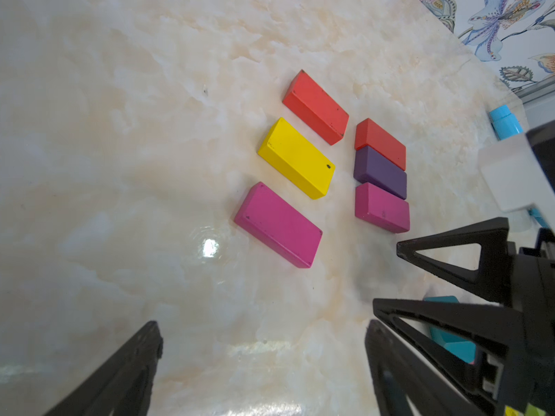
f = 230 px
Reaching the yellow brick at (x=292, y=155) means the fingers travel 21 mm right, 39 mm up and 108 mm forward.
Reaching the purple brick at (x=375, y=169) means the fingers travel 103 mm right, 15 mm up and 145 mm forward.
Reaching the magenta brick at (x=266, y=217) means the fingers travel 1 mm right, 11 mm up and 69 mm forward.
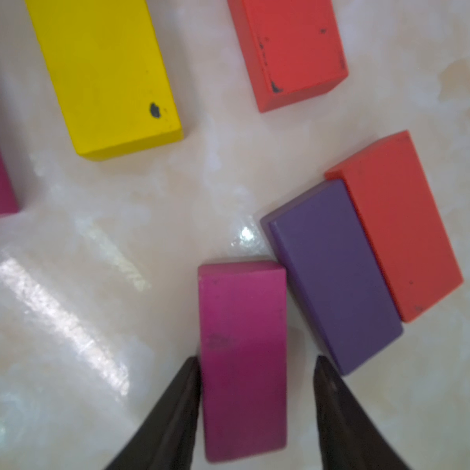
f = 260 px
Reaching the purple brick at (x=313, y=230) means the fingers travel 18 mm right, 47 mm up and 16 mm forward.
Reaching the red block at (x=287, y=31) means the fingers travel 9 mm right, 102 mm up and 36 mm forward.
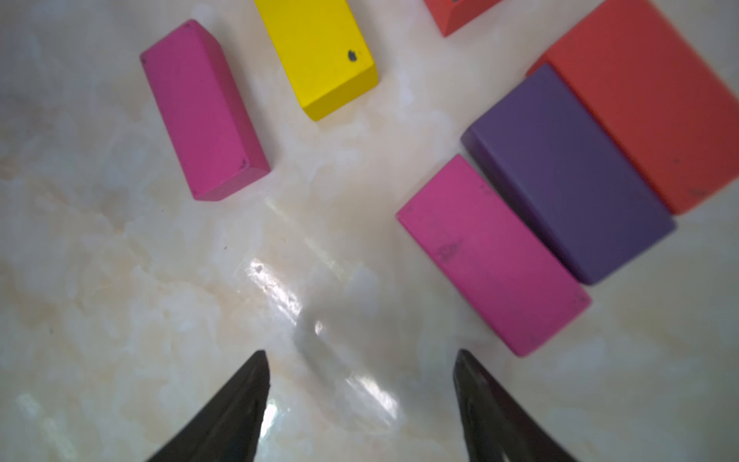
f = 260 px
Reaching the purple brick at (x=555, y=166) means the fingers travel 59 mm right, 66 mm up and 16 mm forward.
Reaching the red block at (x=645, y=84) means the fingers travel 83 mm right, 88 mm up and 23 mm forward.
